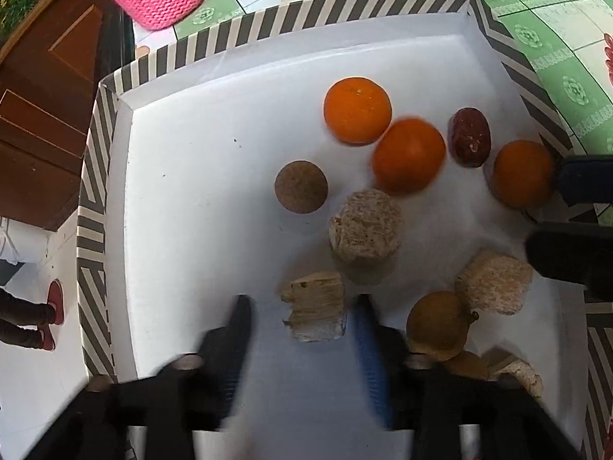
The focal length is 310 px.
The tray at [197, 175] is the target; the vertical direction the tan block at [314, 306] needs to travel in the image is up.
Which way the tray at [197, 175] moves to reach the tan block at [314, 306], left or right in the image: right.
